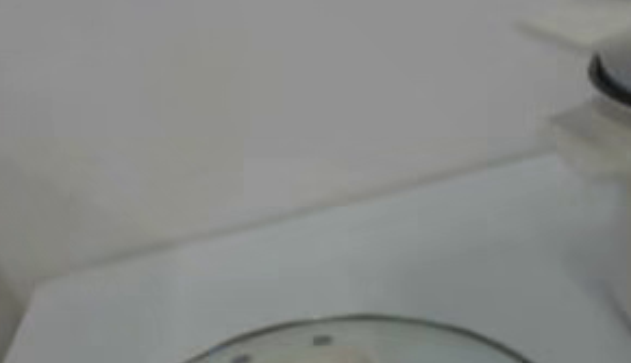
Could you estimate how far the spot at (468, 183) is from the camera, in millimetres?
Around 664 millimetres.

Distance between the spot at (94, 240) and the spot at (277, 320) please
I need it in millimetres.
I'd say 240 millimetres.

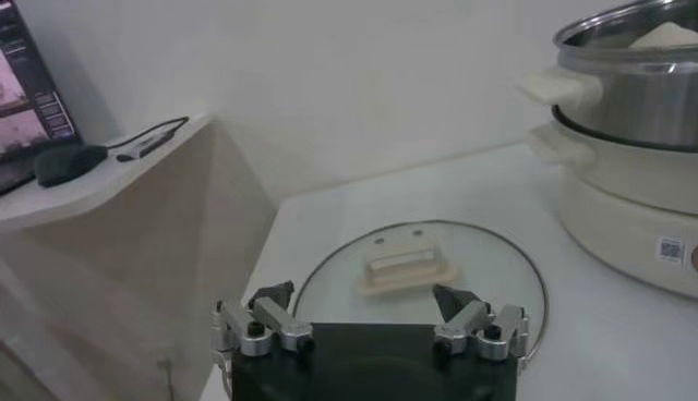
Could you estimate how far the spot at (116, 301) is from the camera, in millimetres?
Around 906 millimetres.

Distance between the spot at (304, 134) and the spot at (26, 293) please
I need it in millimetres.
I'd say 860 millimetres.

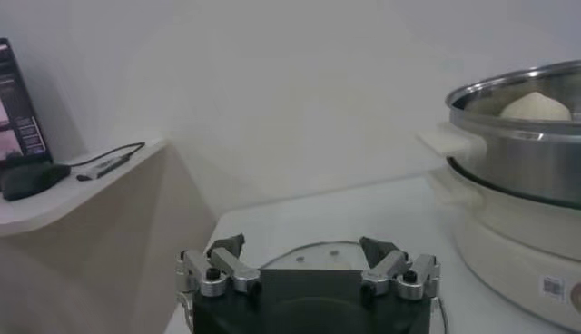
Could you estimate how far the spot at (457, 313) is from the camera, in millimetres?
Around 341 millimetres.

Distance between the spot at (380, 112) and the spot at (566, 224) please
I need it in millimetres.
I'd say 406 millimetres.

